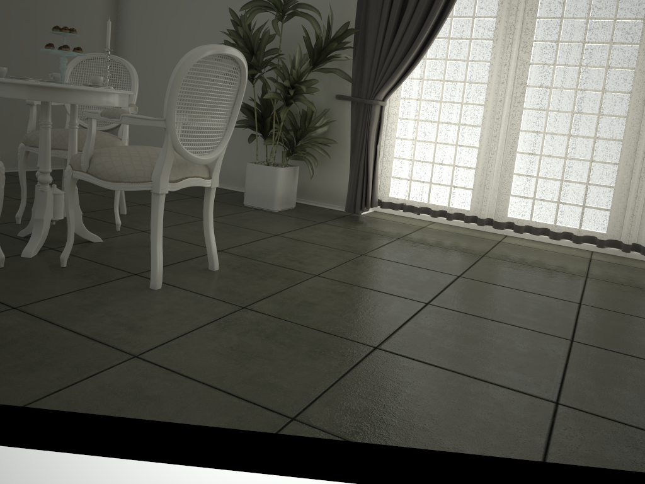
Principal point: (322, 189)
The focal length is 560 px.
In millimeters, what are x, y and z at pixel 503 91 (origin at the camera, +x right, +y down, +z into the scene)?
(1299, -705, 3989)

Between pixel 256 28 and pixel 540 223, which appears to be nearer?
pixel 540 223

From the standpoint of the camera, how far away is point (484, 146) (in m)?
4.13

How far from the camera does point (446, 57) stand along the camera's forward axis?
13.8 ft

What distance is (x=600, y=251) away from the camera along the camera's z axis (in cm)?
408

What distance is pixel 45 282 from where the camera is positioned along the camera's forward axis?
2.35 meters

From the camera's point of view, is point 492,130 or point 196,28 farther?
point 196,28

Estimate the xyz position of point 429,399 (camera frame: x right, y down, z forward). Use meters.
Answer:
(0.32, 0.63, 1.68)

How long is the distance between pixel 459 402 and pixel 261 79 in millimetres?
3558

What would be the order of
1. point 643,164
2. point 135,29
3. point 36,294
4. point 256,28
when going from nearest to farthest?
point 36,294
point 643,164
point 256,28
point 135,29

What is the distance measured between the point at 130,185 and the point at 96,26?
156 inches

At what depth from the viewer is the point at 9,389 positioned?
151 cm

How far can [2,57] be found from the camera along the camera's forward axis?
4.85 m

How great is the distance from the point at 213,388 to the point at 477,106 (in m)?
3.18

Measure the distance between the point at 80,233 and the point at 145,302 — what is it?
3.13ft

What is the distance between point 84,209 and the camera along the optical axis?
380cm

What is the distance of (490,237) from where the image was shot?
4.23 m

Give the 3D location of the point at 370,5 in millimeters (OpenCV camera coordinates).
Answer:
(368, -1399, 4244)

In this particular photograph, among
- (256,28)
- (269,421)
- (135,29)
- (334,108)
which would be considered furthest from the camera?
(135,29)

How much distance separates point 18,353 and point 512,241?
11.2ft

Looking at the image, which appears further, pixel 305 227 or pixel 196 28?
pixel 196 28

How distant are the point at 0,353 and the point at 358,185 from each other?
295 centimetres

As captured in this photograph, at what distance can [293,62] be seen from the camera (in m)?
4.12
